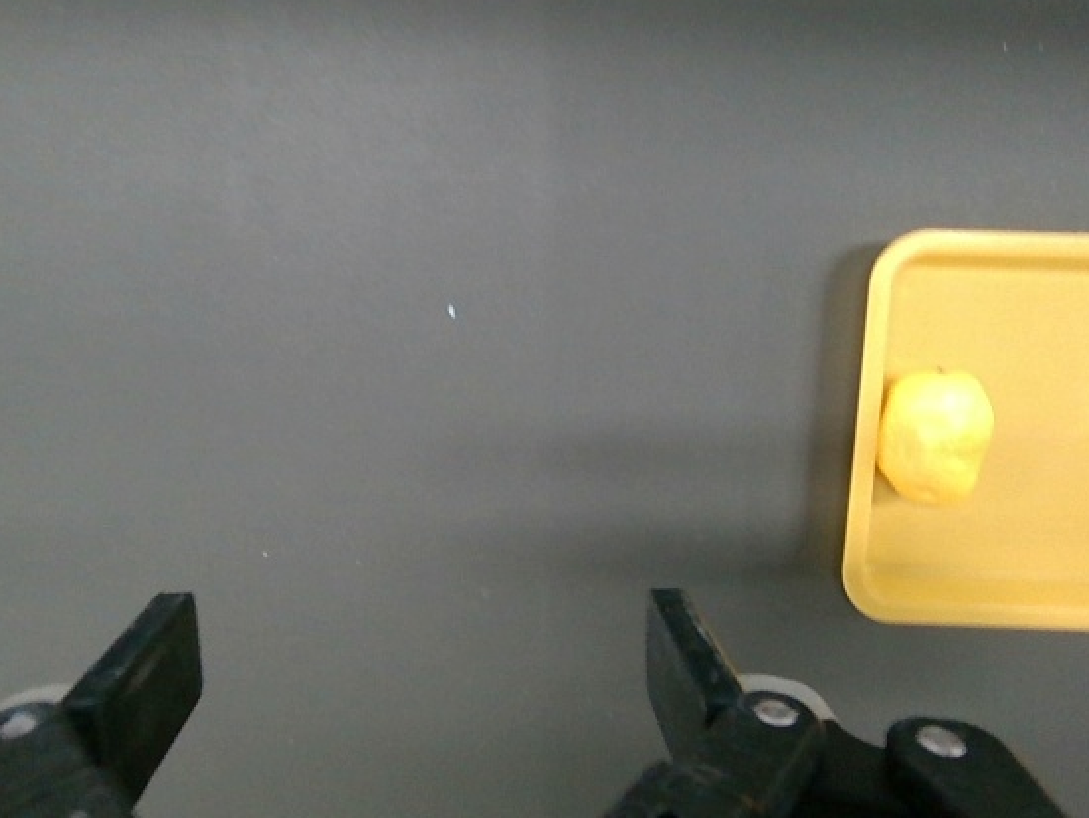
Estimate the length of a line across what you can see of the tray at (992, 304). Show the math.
Real size: about 26.6 cm
Edges: (972, 230), (972, 624)
Size in pixels = 624 - 230 = 394 px
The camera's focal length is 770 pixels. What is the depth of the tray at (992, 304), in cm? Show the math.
Depth = focal length * real size / size in pixels = 770 * 26.6 / 394 = 52.0 cm
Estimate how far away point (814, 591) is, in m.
0.54
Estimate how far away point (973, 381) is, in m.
0.48
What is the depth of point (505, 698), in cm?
55.8
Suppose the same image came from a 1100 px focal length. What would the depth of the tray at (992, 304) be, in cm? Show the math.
Depth = focal length * real size / size in pixels = 1100 * 26.6 / 394 = 74.3 cm
